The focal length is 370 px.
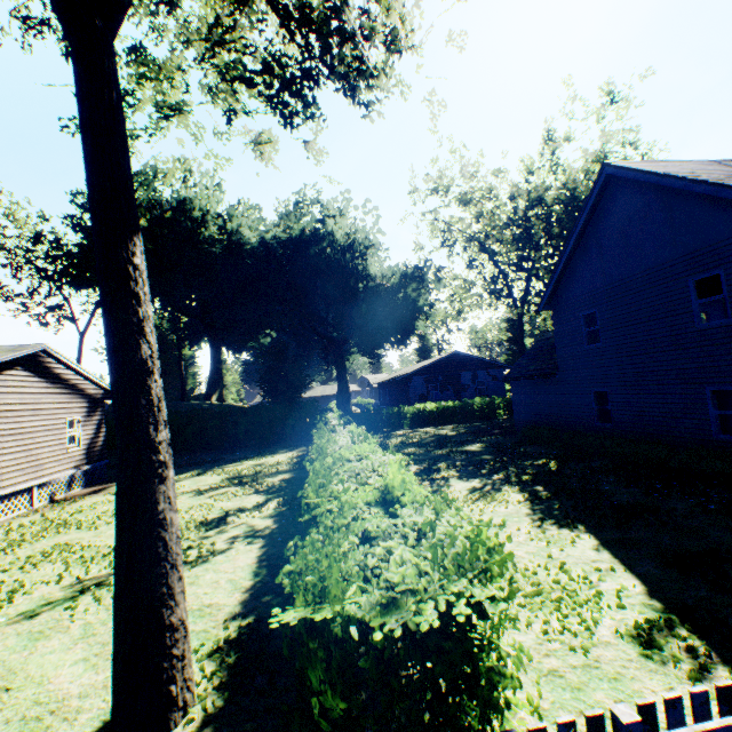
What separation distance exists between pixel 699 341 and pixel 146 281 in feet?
49.9

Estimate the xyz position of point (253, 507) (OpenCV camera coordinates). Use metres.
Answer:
(-3.68, 4.62, 11.96)

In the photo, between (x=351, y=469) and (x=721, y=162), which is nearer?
(x=351, y=469)

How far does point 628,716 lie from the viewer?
225 centimetres

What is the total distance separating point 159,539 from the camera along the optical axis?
4.16 m

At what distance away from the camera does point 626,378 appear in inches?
576

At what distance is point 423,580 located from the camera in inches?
83.8

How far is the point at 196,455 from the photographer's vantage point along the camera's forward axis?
26.4 m

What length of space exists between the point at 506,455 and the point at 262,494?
34.5ft

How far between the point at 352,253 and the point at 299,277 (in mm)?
6483

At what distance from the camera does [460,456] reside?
1706 cm

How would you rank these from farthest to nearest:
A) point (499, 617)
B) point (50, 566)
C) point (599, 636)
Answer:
point (50, 566) > point (599, 636) > point (499, 617)

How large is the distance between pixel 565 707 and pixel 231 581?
19.1 feet

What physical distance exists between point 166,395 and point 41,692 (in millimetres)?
75426

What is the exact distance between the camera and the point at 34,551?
32.3 feet

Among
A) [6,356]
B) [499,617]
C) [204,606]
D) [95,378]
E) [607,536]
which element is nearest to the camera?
[499,617]

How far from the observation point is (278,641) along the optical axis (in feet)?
17.3

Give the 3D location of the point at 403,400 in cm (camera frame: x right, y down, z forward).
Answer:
(408, 382, 4012)

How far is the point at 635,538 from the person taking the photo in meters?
7.37

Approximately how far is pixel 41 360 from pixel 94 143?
16.0 m

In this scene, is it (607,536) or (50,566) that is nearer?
(607,536)

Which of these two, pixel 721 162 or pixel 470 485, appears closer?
pixel 470 485

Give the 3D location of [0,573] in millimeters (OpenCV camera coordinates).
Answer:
(-8596, 4883, 8609)
